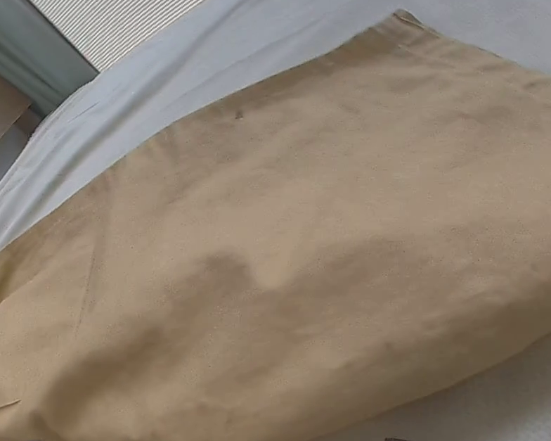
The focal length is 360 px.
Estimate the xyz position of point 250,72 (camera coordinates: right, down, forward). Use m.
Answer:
(-0.021, -0.140, 0.336)

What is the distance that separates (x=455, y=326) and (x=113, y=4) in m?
1.26

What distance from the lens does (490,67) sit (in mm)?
178

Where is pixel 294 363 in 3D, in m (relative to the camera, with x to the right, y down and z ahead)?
(0.006, 0.039, 0.095)

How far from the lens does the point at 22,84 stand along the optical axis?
1026 millimetres

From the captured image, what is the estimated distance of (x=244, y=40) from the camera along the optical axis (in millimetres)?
420

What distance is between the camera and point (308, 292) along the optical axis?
106mm

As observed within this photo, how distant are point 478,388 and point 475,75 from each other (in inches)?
6.02

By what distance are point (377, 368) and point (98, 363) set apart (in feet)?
0.33

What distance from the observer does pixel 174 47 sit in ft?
2.13

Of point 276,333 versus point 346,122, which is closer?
point 276,333

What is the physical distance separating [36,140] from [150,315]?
3.519ft

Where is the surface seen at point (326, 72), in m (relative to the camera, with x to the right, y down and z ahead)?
(0.037, -0.102, 0.248)

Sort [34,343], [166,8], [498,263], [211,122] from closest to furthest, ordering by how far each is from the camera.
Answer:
[498,263], [34,343], [211,122], [166,8]

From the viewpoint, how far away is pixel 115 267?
0.609 feet

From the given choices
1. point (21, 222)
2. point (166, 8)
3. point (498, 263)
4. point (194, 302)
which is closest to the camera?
point (498, 263)

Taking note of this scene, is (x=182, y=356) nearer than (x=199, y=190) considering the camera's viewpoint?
Yes

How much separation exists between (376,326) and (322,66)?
8.19 inches

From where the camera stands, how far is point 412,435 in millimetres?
99

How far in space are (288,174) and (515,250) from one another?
106mm

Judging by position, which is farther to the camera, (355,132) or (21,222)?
(21,222)

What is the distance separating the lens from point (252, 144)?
8.62 inches

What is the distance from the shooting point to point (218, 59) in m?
0.42
